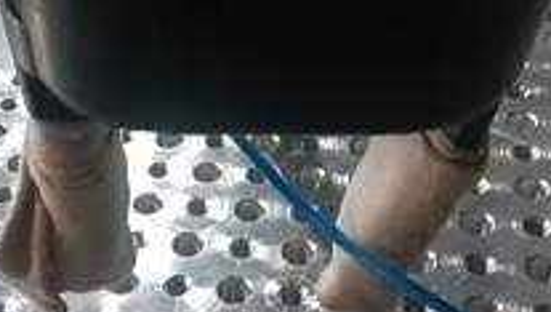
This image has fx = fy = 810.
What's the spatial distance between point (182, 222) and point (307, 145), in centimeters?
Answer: 4.5
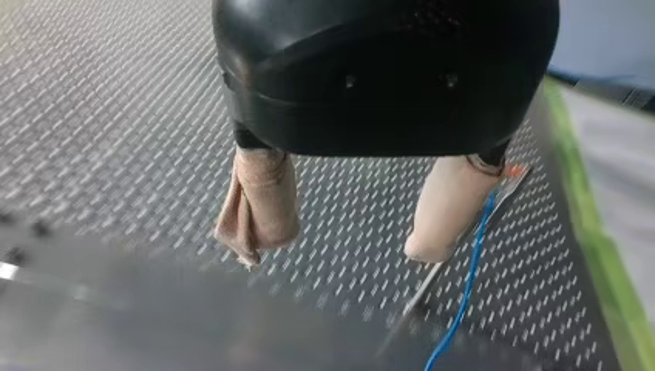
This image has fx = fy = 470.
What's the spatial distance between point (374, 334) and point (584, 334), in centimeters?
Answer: 20.7
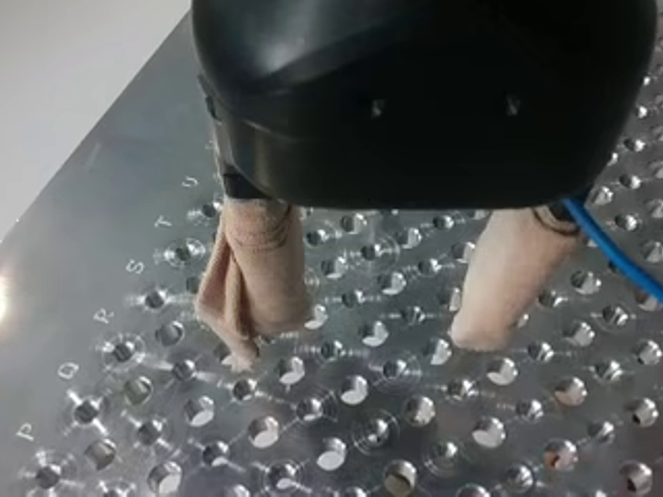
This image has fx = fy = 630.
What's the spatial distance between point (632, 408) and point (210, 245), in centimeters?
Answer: 14.3
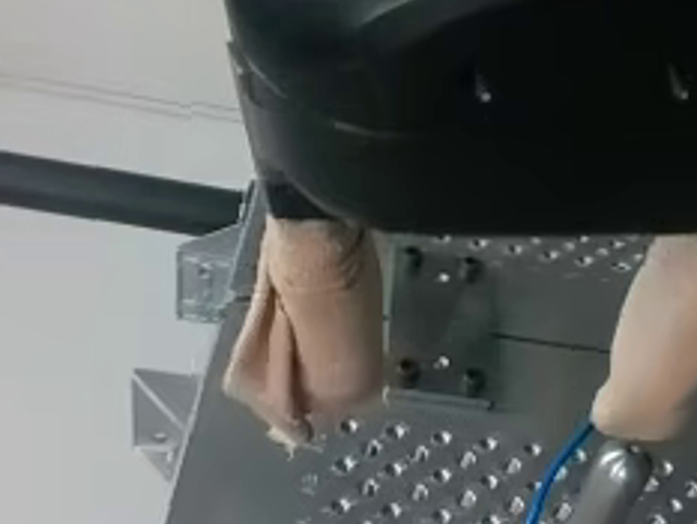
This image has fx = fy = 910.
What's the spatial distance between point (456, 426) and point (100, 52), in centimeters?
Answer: 146.2
